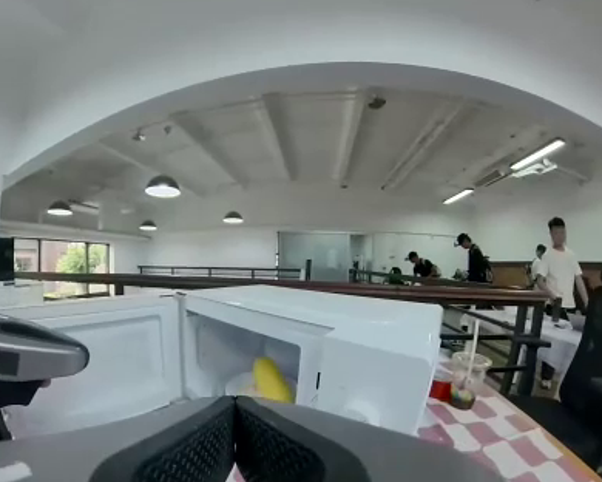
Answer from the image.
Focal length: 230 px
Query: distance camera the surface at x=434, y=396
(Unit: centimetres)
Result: 51.5 cm.
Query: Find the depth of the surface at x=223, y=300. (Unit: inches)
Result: 13.7 in.
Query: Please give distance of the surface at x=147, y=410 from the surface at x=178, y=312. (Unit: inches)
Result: 8.3 in.
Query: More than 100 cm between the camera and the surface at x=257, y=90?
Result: Yes.
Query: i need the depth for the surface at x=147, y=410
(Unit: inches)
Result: 12.2 in.
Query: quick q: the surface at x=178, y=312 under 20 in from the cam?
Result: Yes.
